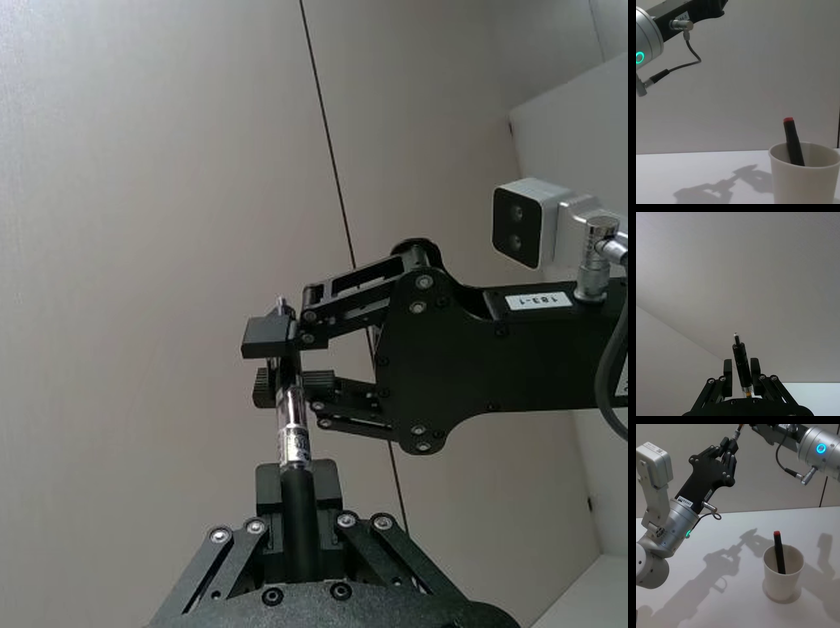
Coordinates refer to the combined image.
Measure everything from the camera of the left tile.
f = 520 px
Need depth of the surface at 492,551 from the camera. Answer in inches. about 24.0 in
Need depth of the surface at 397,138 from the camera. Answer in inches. about 24.5 in
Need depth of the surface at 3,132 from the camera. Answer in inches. about 13.1 in
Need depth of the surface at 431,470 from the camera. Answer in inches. about 22.3 in
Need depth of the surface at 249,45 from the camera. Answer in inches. about 19.4 in
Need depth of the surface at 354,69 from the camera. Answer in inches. about 23.2 in
